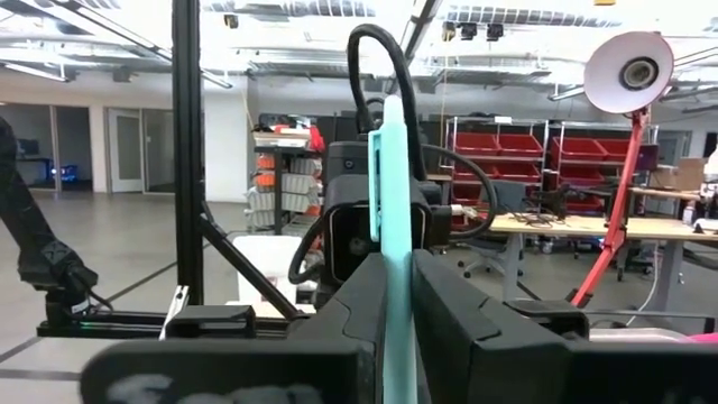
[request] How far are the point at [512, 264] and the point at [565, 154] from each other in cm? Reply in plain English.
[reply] roughly 175 cm
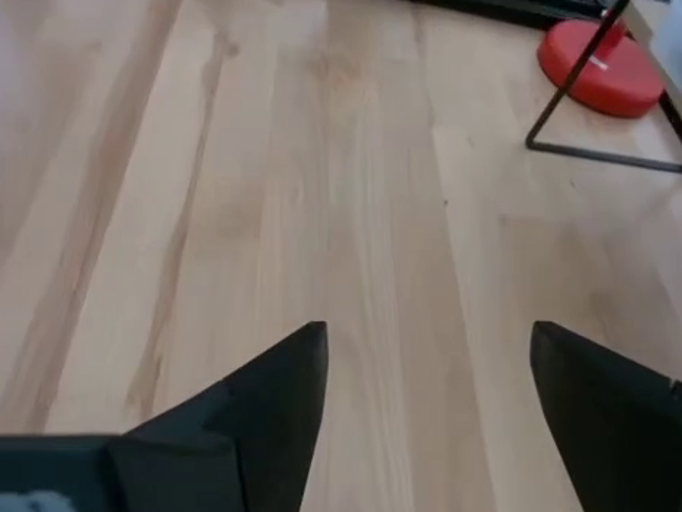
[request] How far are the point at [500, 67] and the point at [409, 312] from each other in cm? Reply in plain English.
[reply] roughly 33 cm
